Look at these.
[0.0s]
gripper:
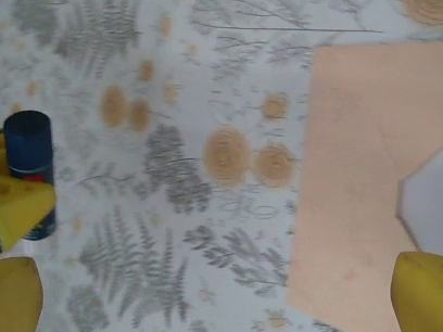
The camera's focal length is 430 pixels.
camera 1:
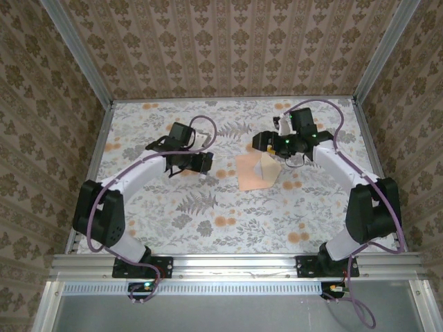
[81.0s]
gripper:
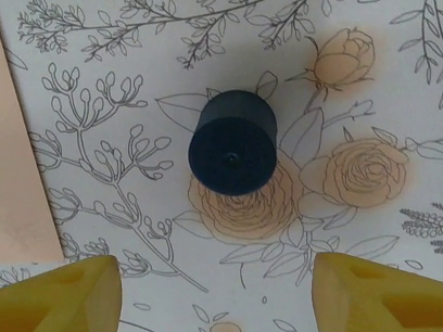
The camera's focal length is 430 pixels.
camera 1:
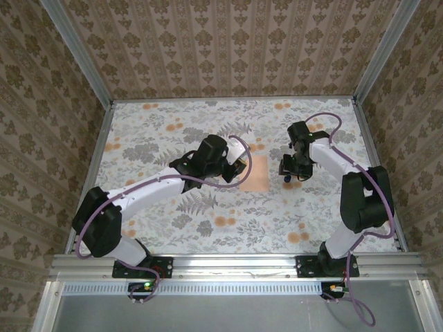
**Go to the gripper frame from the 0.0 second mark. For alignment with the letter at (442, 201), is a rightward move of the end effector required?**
Yes.

